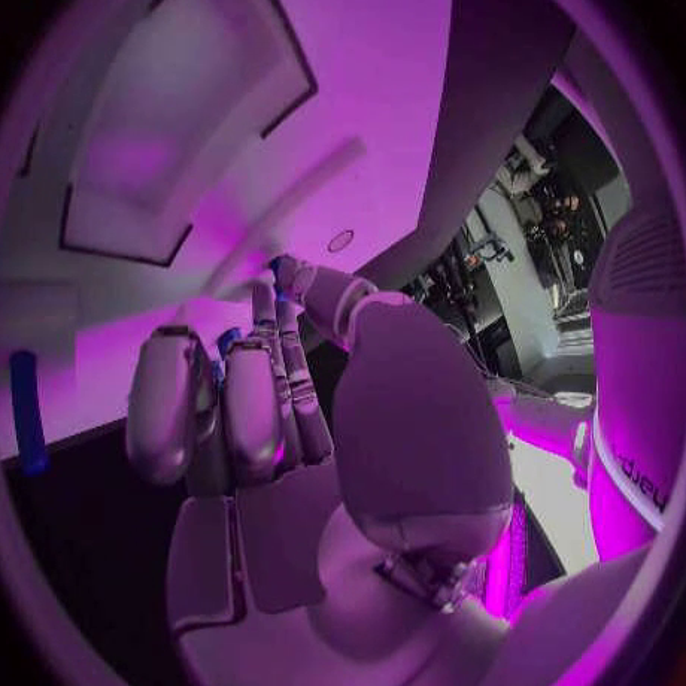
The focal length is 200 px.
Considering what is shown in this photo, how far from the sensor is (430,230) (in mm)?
270

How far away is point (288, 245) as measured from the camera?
11.5 centimetres

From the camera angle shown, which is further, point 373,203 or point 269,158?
point 373,203

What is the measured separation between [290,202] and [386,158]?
0.199 feet

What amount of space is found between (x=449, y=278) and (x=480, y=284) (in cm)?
113.9

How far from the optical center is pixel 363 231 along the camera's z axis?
160mm

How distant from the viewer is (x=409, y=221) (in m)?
0.196

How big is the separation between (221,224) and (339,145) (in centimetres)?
6.1

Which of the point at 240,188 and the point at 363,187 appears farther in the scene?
the point at 363,187

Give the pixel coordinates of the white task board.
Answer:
(358, 109)

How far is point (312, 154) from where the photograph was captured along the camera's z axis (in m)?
0.072

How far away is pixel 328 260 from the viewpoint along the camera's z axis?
0.165 m

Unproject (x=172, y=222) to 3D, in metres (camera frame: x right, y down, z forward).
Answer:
(-0.052, -0.029, 0.043)

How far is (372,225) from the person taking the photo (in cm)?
15.9

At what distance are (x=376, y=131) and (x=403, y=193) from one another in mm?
72

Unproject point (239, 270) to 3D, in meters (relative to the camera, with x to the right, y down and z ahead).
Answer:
(-0.062, -0.035, 0.108)

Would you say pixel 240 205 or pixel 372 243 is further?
pixel 372 243

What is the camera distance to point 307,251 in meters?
0.133
